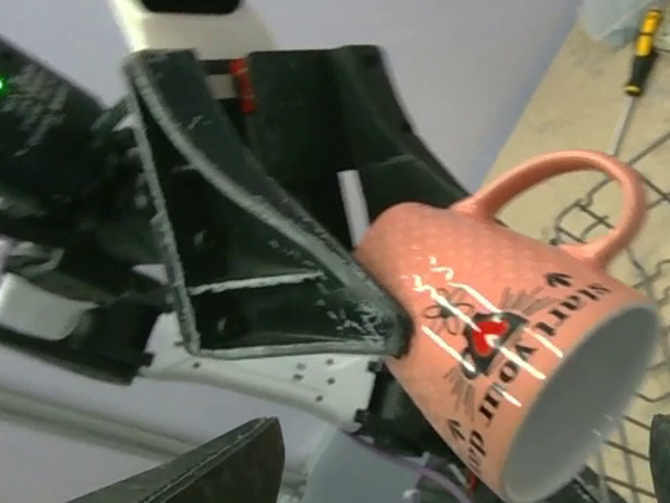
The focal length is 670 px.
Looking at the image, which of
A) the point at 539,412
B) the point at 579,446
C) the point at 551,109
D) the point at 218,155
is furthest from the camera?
the point at 551,109

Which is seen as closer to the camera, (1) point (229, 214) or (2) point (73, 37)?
(1) point (229, 214)

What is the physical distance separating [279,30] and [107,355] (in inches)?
16.63

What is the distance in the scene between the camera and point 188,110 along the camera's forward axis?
22.1cm

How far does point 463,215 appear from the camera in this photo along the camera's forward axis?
0.207m

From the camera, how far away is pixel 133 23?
25.8 cm

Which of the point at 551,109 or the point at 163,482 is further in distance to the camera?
the point at 551,109

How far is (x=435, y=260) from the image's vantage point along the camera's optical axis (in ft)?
0.622

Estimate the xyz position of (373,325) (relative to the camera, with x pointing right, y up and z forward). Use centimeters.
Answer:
(1.2, -2.1, 19.3)

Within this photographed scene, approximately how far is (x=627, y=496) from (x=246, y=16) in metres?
0.463

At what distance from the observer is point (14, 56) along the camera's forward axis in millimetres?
288

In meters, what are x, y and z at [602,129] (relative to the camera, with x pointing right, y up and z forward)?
(0.305, 0.141, 0.729)

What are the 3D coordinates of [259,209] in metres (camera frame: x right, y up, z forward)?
(-0.021, 0.012, 0.209)

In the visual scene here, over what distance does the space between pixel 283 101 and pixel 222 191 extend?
5.6 centimetres

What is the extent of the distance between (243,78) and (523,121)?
2.291 feet

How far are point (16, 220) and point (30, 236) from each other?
0.013m

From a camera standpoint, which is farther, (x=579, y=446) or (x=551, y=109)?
(x=551, y=109)

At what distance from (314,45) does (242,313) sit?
645 millimetres

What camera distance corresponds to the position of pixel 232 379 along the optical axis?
615mm

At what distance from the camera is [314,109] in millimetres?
273

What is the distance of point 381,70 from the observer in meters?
0.278

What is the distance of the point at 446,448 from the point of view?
26.14 inches

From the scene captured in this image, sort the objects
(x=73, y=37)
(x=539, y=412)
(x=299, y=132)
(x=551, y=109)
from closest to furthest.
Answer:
(x=539, y=412) < (x=299, y=132) < (x=73, y=37) < (x=551, y=109)
